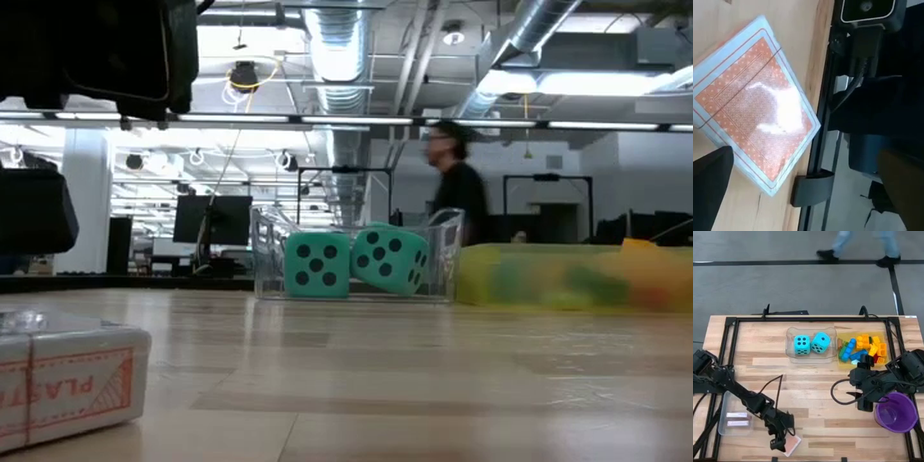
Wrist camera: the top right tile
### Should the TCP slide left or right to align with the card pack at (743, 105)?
left

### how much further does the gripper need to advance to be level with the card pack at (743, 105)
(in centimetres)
approximately 2.0cm

